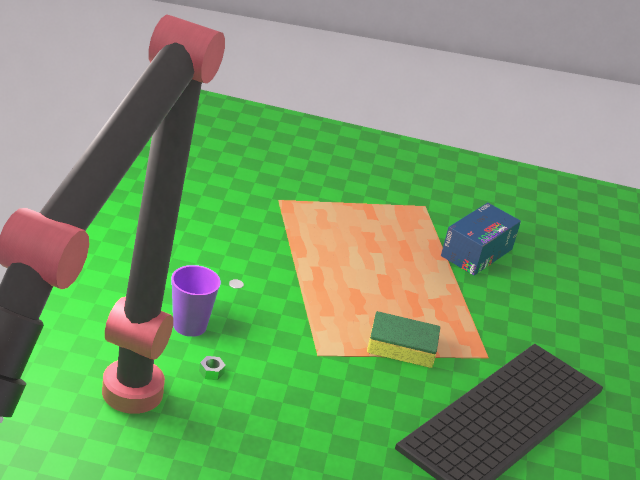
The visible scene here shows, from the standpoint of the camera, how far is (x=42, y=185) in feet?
12.242

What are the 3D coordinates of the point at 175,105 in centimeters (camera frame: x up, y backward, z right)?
(16.3, -151.5, -17.6)

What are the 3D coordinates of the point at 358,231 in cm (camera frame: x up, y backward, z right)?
(1.5, -218.6, 6.8)

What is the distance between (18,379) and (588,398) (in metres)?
0.942

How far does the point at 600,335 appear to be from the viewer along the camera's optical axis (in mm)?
2056

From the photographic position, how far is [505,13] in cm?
485.3

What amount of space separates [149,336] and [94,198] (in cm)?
37.0

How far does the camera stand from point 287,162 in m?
2.340

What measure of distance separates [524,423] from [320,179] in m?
0.688

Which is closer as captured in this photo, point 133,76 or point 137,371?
point 137,371

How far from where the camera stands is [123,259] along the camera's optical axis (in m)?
2.013

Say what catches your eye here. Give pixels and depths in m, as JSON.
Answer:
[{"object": "box", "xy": [480, 238], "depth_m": 2.115}, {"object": "keyboard", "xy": [500, 418], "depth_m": 1.822}]

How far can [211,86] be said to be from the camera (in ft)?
14.449

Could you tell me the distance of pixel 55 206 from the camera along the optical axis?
1.300 metres

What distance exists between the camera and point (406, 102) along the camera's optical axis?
178.99 inches

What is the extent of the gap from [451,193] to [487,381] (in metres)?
0.547

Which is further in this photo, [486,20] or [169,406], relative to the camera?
[486,20]
